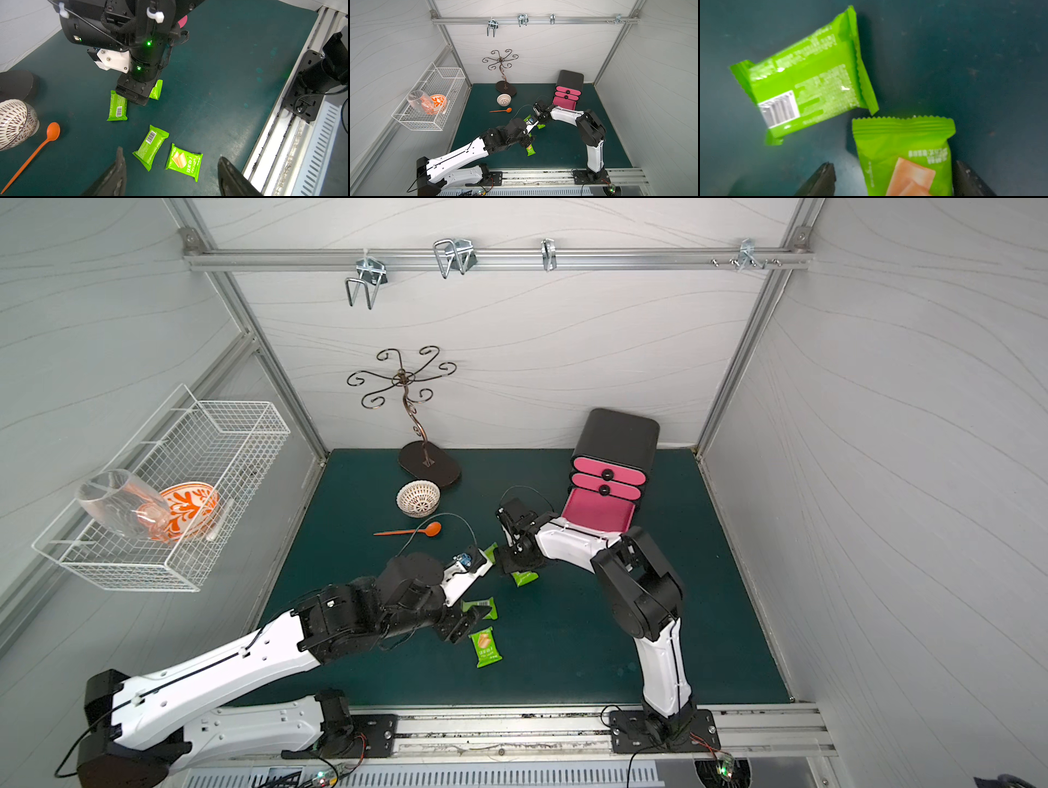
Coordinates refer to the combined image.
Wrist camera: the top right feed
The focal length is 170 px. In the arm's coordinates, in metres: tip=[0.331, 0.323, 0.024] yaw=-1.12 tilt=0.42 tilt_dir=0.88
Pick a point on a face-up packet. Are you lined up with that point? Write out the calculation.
Face-up packet: at (905, 180)
Going straight down, the gripper lands at: (890, 175)
Gap right in the image ~ 0.010 m
Gap up in the image ~ 0.006 m (measured parallel to the ground, though from here the point appears below the landing spot)
Image right, in the arm's axes = (cos(yaw), sin(yaw)) = (cos(-1.12), sin(-1.12)) = (0.436, -0.900)
Image up, in the arm's axes = (-sin(yaw), cos(yaw)) = (0.900, 0.436)
Move = gap right * image right + gap up * image up = 0.010 * (0.436, -0.900) + 0.006 * (0.900, 0.436) = (0.010, -0.006) m
Goal = tip + move = (0.331, 0.323) + (0.010, -0.006) = (0.341, 0.317) m
Distance to move = sqrt(0.010**2 + (-0.006)**2) = 0.012 m
Lined up (within 0.02 m)? 0.012 < 0.02, so yes
